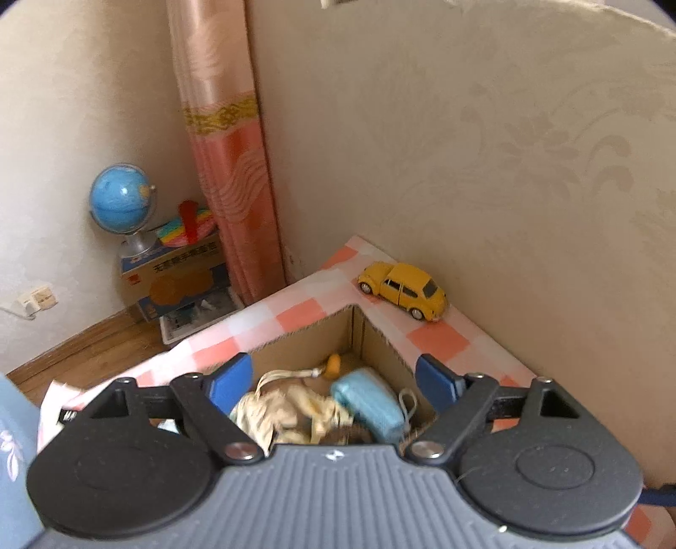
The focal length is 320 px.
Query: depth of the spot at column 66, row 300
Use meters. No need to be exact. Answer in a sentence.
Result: The range from the camera to the spot at column 66, row 300 is 0.87 meters.
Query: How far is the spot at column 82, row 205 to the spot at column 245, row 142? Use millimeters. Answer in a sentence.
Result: In the real scene, the spot at column 82, row 205 and the spot at column 245, row 142 are separated by 651 millimeters, point to point.
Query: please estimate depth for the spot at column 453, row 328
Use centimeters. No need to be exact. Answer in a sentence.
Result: Seen from the camera, the spot at column 453, row 328 lies at a depth of 35 centimeters.
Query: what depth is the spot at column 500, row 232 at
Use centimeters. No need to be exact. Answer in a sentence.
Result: From the viewpoint of this photo, the spot at column 500, row 232 is 28 centimeters away.
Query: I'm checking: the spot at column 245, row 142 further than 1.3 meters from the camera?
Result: No
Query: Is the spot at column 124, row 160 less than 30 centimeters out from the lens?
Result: No
